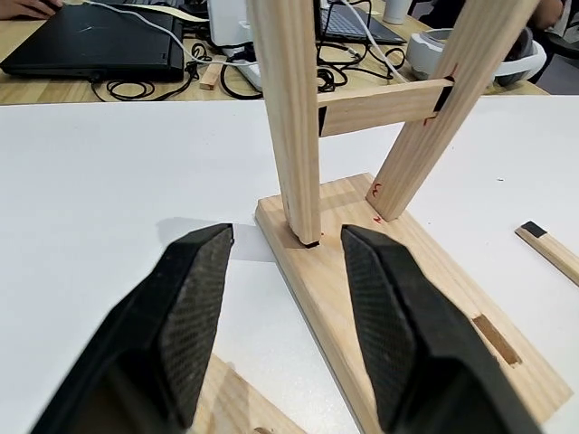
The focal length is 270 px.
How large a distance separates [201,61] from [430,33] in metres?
0.492

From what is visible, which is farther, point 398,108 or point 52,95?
point 52,95

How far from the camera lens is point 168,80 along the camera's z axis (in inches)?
17.92

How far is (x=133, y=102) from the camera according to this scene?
1.298 feet

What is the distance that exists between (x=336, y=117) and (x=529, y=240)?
11.04 inches

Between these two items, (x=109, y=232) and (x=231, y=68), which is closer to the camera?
(x=109, y=232)

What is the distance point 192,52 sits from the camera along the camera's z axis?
0.521m

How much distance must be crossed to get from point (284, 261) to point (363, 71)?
51.1 cm

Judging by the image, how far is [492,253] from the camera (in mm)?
287

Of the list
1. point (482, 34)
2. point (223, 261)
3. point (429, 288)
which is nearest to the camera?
point (429, 288)

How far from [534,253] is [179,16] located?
0.746 m

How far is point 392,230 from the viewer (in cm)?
25.6

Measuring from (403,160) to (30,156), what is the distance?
1.286ft

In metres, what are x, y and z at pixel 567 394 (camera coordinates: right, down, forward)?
(0.186, 0.113, 0.178)

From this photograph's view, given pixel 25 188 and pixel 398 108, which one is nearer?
pixel 398 108

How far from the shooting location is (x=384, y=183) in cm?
24.9

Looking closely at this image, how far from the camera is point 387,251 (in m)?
0.071

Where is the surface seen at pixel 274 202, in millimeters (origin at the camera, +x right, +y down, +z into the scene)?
(-12, -21, 262)

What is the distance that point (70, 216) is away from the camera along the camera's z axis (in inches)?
10.29

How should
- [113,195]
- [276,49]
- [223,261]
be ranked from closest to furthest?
[223,261]
[276,49]
[113,195]

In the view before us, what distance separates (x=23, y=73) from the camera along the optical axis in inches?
16.18

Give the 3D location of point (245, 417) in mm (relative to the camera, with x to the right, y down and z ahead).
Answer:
(-25, 118, 168)

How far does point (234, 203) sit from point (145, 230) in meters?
0.089
